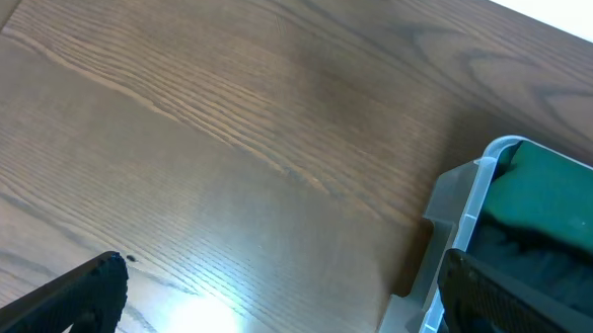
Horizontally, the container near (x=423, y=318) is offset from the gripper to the right.
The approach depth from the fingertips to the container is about 12.0 centimetres.
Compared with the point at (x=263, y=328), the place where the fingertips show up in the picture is higher.
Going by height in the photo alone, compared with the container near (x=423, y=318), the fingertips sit higher.
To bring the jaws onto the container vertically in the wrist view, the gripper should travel 18.3 centimetres down.
